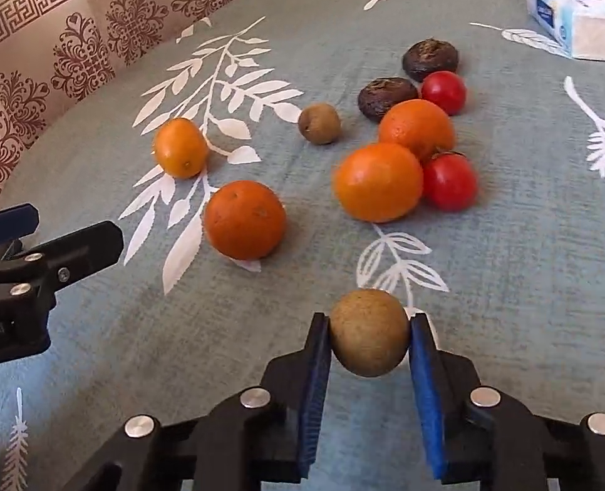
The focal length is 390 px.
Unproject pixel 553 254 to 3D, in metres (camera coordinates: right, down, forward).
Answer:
(0.109, 0.005, 0.143)

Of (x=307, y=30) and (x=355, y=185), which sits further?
(x=307, y=30)

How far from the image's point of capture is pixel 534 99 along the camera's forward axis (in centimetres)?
21.0

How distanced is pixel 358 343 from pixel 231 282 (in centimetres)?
9.0

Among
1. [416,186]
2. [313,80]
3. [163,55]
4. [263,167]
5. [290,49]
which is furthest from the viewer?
[163,55]

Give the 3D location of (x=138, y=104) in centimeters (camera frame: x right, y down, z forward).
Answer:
(-16.6, -13.5, 33.9)

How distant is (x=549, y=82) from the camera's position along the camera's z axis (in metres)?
0.217

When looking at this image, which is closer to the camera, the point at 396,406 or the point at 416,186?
the point at 396,406

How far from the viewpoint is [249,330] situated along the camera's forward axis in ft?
0.539

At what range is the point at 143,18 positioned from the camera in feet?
1.674

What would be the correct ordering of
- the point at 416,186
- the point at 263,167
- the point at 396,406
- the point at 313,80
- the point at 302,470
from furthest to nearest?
the point at 313,80
the point at 263,167
the point at 416,186
the point at 396,406
the point at 302,470

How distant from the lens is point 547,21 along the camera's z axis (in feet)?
0.843

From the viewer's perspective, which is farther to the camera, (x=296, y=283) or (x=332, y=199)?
(x=332, y=199)

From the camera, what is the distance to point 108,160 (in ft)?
0.973

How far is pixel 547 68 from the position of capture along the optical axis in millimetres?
228

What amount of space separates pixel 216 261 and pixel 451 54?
0.213 metres

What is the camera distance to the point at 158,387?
0.509ft

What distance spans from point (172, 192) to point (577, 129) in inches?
10.37

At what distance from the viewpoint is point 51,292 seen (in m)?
0.114

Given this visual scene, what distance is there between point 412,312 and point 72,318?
18.6 centimetres

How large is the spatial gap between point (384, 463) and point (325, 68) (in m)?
0.287

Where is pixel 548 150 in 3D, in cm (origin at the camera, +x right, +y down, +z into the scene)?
(13.8, -5.4, 18.1)

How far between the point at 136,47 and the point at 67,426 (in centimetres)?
56.6
